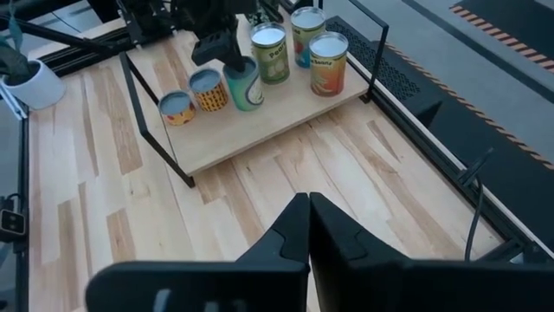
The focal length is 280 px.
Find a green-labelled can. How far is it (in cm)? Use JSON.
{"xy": [243, 81], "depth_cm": 50.8}
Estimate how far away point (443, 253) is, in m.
0.434
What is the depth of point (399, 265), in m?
0.039
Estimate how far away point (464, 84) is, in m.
1.702
